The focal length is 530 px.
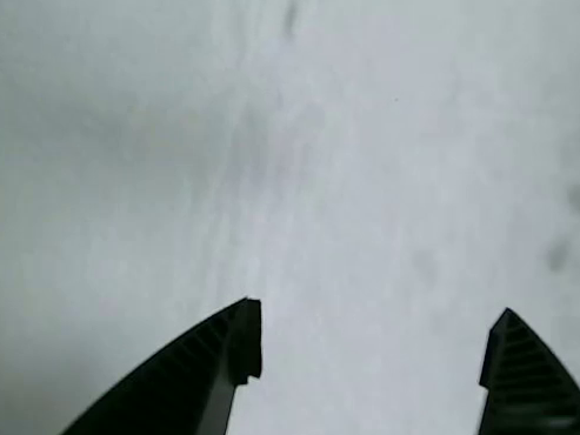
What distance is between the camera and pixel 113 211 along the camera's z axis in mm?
207

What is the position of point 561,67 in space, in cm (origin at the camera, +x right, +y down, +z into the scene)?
(9.7, -5.3, 19.3)

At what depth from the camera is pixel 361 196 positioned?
20.1cm

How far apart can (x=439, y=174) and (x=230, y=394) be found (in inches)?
4.81

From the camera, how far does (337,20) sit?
7.76 inches

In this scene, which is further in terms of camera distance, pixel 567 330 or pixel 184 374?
pixel 567 330

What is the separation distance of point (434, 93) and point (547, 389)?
126 mm

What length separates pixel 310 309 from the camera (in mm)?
204

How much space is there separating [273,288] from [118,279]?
0.203 ft

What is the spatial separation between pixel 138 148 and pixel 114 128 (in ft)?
0.04

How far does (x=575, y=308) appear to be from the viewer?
0.20 m

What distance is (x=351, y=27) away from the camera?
197 mm

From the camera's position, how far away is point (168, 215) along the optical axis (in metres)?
0.21

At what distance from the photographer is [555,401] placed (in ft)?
0.30

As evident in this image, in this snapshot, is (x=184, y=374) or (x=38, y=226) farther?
(x=38, y=226)

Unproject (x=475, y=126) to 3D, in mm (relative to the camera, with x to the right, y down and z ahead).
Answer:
(68, -33, 196)

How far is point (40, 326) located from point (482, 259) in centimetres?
17.6

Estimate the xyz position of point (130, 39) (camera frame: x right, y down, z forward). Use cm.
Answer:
(-6.0, -6.7, 20.2)

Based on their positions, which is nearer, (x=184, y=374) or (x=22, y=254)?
(x=184, y=374)

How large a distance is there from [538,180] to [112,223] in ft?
0.53

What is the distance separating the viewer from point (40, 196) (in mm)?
209
